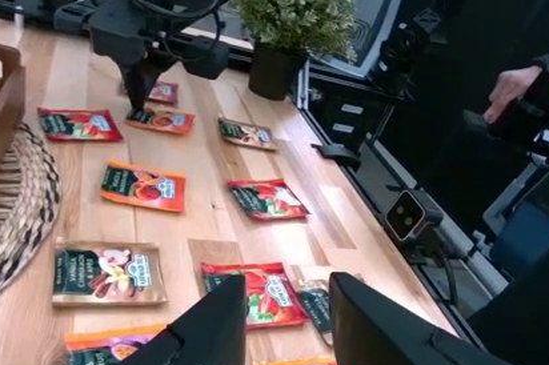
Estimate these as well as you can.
**Question:** After swapping the positions of the orange tea sachet @ (137, 187) and the red strawberry sachet @ (273, 308) in an editor, which side of the orange tea sachet @ (137, 187) is the red strawberry sachet @ (273, 308) on, left or right?
**Answer:** left

**Question:** Turn the photo upside down with a half-turn. Is the red strawberry sachet @ (273, 308) then to the left or right of the orange tea sachet @ (137, 187)?
**Answer:** left

